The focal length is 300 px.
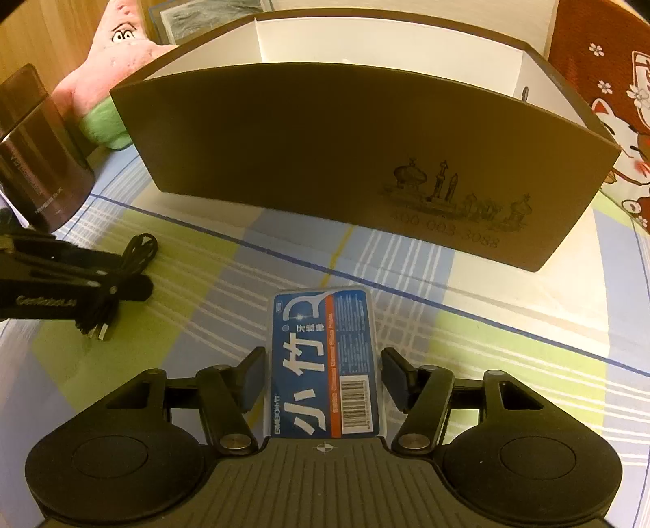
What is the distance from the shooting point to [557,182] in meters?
0.121

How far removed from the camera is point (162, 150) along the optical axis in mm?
203

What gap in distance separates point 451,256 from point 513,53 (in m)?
0.269

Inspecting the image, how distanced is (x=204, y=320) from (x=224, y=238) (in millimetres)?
67

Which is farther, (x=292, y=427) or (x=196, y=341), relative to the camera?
(x=196, y=341)

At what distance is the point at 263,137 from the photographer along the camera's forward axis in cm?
16.9

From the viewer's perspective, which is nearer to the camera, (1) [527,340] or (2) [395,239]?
(1) [527,340]

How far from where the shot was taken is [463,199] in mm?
160

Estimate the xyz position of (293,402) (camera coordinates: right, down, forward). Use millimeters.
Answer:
(-12, 48, 114)

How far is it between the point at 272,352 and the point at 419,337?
89mm

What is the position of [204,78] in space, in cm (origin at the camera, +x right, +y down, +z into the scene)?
(-6.9, -11.6, 13.7)

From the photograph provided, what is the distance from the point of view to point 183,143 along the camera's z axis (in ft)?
0.624

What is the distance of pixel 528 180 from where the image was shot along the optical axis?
129 millimetres

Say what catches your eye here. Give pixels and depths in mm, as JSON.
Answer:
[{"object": "floss case", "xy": [323, 366], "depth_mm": 121}]

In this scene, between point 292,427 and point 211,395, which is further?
point 292,427

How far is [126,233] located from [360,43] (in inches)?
13.01

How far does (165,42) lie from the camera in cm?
33.0

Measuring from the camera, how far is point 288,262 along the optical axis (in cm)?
20.4
